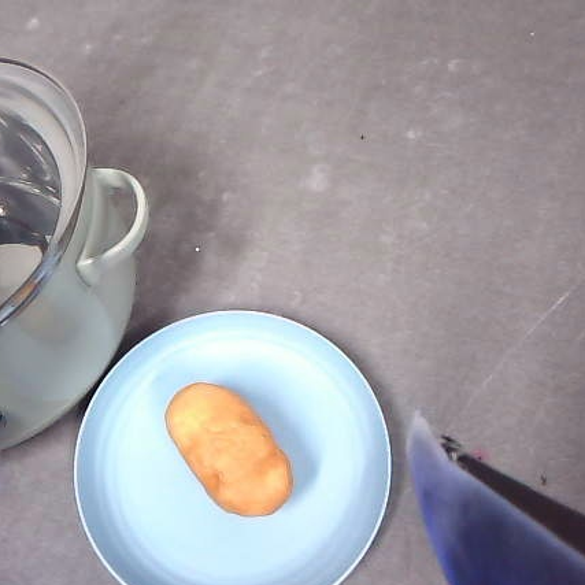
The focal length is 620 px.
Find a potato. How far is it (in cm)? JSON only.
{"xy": [228, 445], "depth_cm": 35.7}
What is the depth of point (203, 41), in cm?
59.8
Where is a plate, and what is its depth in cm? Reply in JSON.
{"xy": [182, 554], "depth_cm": 38.6}
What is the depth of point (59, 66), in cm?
61.6
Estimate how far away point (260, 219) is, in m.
0.495
